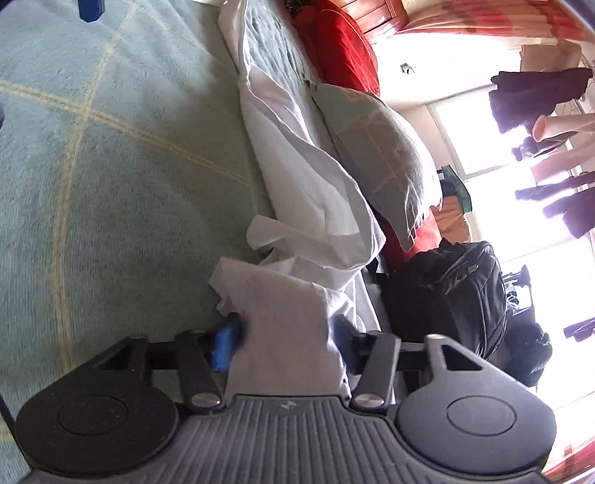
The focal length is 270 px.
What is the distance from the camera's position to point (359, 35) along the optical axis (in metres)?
0.82

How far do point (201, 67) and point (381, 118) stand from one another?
0.51m

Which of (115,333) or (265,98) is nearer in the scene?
(115,333)

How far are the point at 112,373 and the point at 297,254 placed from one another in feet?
0.41

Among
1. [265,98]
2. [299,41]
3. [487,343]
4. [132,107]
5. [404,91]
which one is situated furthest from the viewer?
[404,91]

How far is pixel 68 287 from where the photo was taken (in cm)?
9.1

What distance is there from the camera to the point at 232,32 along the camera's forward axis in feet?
0.86

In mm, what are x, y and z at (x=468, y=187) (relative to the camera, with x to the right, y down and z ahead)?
(1584, -601, 2005)

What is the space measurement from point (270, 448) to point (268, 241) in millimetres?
139

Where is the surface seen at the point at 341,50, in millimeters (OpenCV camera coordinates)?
(174, -662, 704)

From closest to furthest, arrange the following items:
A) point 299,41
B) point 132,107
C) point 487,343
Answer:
point 132,107, point 487,343, point 299,41

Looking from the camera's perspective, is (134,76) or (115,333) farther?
(134,76)

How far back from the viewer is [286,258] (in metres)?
0.17

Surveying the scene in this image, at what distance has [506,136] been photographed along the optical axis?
64.93 inches

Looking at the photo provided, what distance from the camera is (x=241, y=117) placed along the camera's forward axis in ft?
0.83

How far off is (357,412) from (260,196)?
8.22 inches

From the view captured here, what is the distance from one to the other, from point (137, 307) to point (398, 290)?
18.71 inches

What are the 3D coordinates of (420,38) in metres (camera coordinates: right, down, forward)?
(0.899, -1.468, 1.273)

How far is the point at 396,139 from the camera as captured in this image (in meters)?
0.59

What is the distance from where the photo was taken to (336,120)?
563mm

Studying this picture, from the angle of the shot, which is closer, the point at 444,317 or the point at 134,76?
the point at 134,76

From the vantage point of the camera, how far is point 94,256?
0.11 m

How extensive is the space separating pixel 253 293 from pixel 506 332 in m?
1.77
